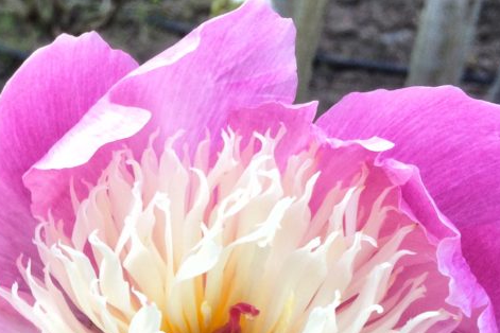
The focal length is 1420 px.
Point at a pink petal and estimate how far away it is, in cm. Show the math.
Position in the image: (175, 98)
Edges: (29, 187), (292, 27)
Apparent size = √((292 - 29)² + (187 - 27)²) = 308 px
True size ≈ 7.5 cm
Distance = focal length × true size / apparent size = 1420 × 7.5 / 308 = 34.6 cm
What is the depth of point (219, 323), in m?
0.368
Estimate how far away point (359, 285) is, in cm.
34.6
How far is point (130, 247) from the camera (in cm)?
34.7
